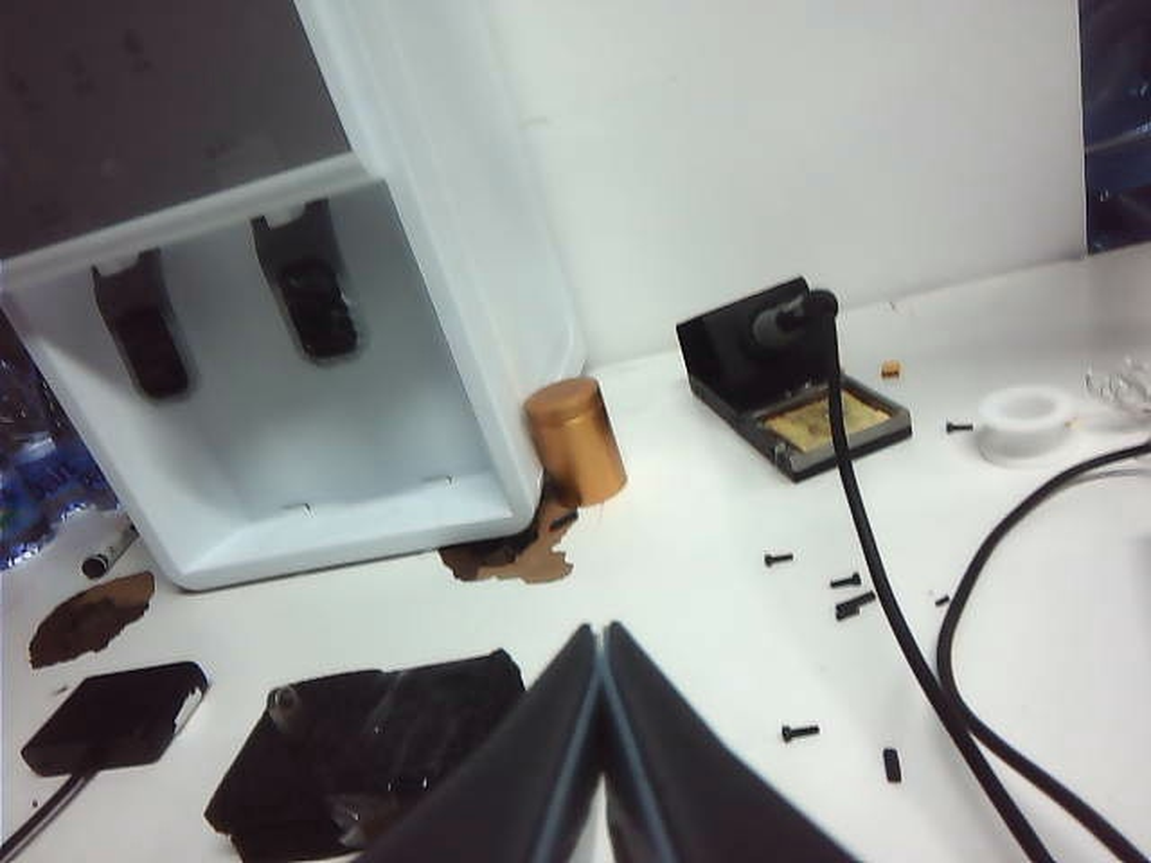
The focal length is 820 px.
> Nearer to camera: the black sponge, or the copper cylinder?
the black sponge
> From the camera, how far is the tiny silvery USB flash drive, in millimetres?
345 mm
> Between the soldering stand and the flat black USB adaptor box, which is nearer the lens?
the flat black USB adaptor box
